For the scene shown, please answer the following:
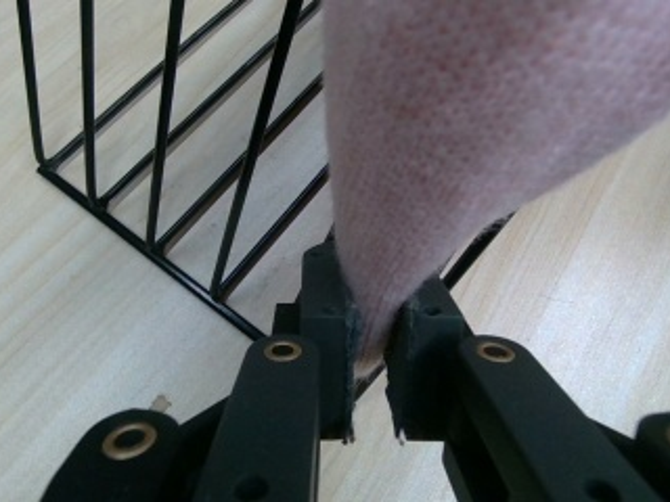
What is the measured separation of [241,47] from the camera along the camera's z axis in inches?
8.80

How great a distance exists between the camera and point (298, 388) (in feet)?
0.21

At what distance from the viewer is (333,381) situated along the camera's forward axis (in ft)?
0.27

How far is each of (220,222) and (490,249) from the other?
0.376ft

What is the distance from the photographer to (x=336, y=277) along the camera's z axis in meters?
0.09

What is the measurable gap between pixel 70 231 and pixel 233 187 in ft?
0.23

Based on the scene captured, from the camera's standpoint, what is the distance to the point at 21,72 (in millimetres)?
209

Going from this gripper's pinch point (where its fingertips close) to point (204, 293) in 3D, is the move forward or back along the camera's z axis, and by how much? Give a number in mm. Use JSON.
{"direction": "forward", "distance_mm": 61}

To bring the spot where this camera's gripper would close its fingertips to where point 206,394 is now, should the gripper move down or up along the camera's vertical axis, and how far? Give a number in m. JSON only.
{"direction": "down", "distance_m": 0.045}

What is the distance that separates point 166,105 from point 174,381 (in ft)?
0.33

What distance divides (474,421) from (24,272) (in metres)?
0.18

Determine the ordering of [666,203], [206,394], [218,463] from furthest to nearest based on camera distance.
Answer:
[666,203]
[206,394]
[218,463]

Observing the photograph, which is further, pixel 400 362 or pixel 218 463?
pixel 400 362

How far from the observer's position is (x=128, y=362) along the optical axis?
16.6cm

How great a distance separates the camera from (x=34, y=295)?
0.564ft

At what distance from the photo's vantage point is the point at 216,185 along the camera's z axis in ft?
0.63

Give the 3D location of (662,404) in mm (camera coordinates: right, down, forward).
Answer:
(126, 59, 177)

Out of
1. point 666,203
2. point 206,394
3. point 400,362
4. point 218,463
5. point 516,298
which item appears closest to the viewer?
point 218,463

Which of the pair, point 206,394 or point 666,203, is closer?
point 206,394

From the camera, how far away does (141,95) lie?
8.23 inches

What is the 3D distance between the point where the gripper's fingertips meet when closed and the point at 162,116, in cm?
7.1

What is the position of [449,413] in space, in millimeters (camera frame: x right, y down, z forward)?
(20, 28, 79)

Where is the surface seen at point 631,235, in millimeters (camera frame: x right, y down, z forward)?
(130, -7, 203)

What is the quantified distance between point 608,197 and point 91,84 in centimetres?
21.5

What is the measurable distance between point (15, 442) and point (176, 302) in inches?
2.81

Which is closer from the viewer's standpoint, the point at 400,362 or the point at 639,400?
the point at 400,362

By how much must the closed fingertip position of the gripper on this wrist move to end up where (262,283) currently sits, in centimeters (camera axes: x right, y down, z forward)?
(-3.5, 0.5, 6.7)
